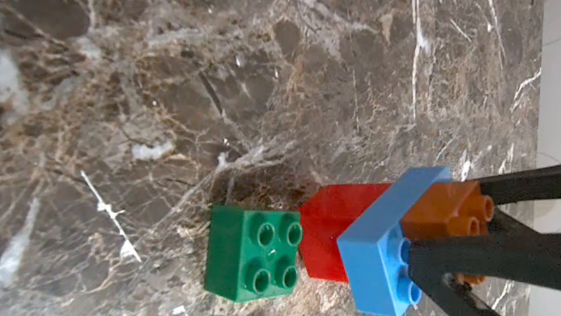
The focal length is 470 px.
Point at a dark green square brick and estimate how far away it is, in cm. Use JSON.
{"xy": [253, 253], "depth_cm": 17.4}
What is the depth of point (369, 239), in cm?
17.3
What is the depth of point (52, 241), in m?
0.137
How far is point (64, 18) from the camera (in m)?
0.134
